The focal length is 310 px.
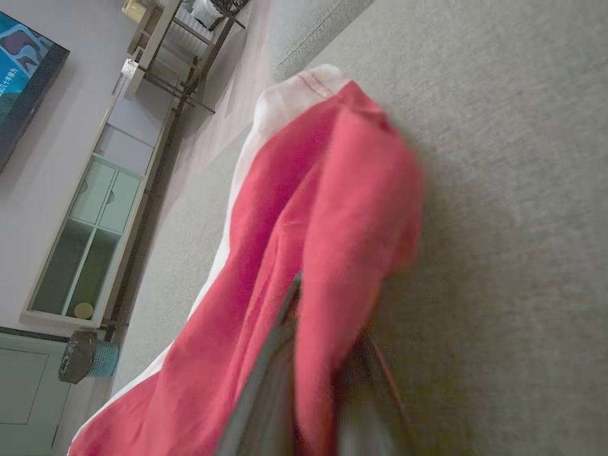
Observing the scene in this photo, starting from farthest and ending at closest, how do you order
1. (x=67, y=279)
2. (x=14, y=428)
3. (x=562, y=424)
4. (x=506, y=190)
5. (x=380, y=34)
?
(x=14, y=428), (x=67, y=279), (x=380, y=34), (x=506, y=190), (x=562, y=424)

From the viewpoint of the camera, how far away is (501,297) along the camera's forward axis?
87 mm

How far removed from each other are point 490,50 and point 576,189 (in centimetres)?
7.2

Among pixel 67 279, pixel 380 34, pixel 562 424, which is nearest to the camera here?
pixel 562 424

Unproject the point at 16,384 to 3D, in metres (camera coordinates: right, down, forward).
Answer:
(-2.193, 1.185, 2.290)

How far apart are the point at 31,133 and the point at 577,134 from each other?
107.74 inches

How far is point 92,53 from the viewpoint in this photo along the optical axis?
2443mm

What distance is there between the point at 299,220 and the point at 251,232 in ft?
0.082

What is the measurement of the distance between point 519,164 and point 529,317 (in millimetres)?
48

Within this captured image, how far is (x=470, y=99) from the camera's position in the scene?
122 millimetres

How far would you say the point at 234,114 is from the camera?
168.8cm

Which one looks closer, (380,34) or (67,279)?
(380,34)

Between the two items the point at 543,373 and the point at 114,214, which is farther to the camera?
the point at 114,214

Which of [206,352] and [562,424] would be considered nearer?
[562,424]

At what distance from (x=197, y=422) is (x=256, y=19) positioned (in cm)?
237.4

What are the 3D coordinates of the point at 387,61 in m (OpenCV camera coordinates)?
(0.046, -0.092, 0.179)

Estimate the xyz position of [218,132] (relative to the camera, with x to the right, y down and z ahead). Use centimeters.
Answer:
(-46.0, -51.4, 176.7)

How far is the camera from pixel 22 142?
2010 mm

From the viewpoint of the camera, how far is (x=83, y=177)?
1909 millimetres

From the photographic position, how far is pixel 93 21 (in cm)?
251.4

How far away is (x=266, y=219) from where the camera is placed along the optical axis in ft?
0.443

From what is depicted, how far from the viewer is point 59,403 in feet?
7.980

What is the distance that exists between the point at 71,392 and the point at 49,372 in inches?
10.21
